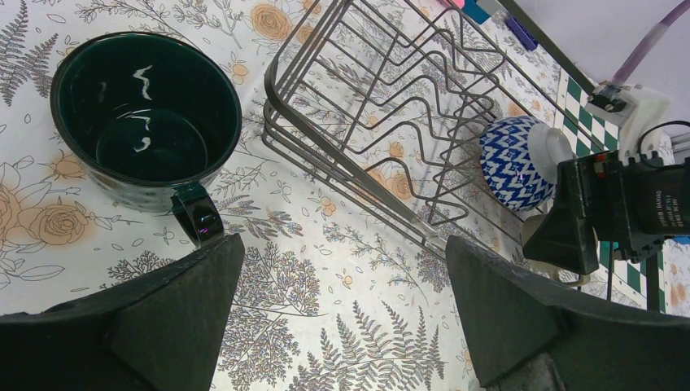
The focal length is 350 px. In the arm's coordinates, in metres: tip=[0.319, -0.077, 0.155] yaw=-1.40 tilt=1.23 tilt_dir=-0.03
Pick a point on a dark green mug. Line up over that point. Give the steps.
Dark green mug: at (146, 113)
Spot straight below the gripper: (253, 272)
Offset right in the image ≈ -0.090 m
Offset up in the image ≈ 0.107 m
Image right, in the arm's axes = (cos(yaw), sin(yaw)) = (cos(-1.40), sin(-1.40)) = (0.170, -0.985)
Image up, in the arm's axes = (-sin(yaw), cos(yaw)) = (0.985, 0.170)
Move = offset right × image right + offset up × image up = -0.090 × (0.170, -0.985) + 0.107 × (0.985, 0.170) = (0.090, 0.107) m
Goal = tip + move = (0.319, -0.077) + (0.090, 0.107) = (0.409, 0.030) m
Length of the move = √(0.090² + 0.107²) = 0.140 m
Lined up before moving (within 0.02 m)? 0.140 ≥ 0.02, so no
